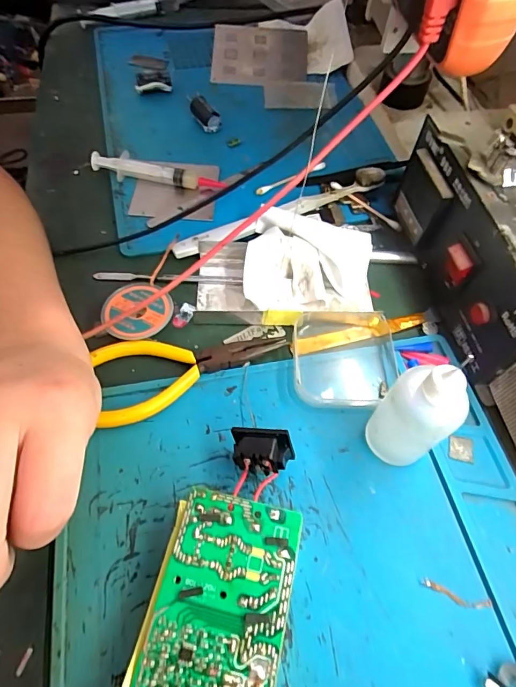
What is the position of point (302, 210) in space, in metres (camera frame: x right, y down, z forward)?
(0.035, -0.103, 0.328)

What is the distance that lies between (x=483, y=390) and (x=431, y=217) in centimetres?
11.6

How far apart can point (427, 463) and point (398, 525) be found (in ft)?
0.129

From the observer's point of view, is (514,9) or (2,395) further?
(514,9)

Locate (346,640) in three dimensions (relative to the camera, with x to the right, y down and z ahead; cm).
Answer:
(4.2, 14.0, 19.9)

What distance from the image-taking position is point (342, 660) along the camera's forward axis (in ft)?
0.639

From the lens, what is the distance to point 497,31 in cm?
19.3

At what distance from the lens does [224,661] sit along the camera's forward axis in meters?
0.174

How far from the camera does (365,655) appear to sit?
0.645 feet

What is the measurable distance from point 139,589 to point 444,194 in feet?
0.912

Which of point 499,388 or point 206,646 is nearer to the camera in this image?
point 206,646

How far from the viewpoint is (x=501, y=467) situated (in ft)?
0.785

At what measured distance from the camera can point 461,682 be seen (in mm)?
191

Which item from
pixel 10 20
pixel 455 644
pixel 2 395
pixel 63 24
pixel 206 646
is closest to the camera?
pixel 2 395

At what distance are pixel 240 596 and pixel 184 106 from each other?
1.356 ft

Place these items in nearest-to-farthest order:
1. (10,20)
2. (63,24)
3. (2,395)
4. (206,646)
1. (2,395)
2. (206,646)
3. (63,24)
4. (10,20)

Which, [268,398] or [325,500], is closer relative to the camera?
[325,500]

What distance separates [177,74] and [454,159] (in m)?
0.325

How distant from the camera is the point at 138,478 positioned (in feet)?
0.760

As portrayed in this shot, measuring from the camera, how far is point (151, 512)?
0.734 ft

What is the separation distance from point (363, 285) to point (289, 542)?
0.607 feet

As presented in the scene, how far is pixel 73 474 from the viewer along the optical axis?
140 mm

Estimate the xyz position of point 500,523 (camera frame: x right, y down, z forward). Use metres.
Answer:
(0.130, 0.097, 0.226)
